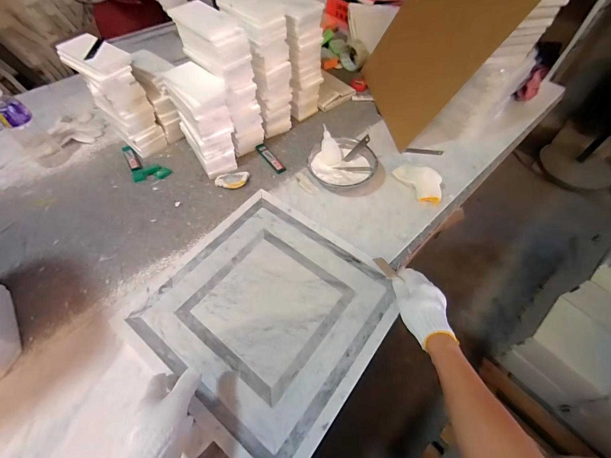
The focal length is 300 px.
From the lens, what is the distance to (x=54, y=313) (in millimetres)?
562

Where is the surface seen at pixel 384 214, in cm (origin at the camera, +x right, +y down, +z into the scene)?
(17.7, -3.2, 68.2)

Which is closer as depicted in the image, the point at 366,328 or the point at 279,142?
the point at 366,328

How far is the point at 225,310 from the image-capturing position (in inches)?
21.50

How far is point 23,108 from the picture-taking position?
682 millimetres

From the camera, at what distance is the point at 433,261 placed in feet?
5.159

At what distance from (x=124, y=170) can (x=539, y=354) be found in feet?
4.550

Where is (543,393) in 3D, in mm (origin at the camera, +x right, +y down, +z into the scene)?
(825, 570, 1048)

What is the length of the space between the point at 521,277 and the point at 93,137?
1904mm

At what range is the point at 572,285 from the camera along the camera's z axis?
1032 mm

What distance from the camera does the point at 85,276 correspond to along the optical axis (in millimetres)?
610

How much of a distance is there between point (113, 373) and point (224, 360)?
7.08 inches

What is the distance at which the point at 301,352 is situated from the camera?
0.503 meters

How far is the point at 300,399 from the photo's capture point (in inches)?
18.31

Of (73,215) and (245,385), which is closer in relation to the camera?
(245,385)

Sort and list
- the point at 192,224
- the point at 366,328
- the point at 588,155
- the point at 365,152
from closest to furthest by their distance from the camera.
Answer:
the point at 366,328 < the point at 192,224 < the point at 365,152 < the point at 588,155

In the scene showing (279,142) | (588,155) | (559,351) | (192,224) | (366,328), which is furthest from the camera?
(588,155)

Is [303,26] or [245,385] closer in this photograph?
[245,385]

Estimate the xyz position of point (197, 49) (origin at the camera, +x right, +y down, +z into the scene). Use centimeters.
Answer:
(-23.1, -38.5, 64.8)

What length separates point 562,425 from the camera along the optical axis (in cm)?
102.3

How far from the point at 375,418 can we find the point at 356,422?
7.3cm

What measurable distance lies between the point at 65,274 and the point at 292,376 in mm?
506

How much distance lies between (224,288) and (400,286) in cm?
32.3
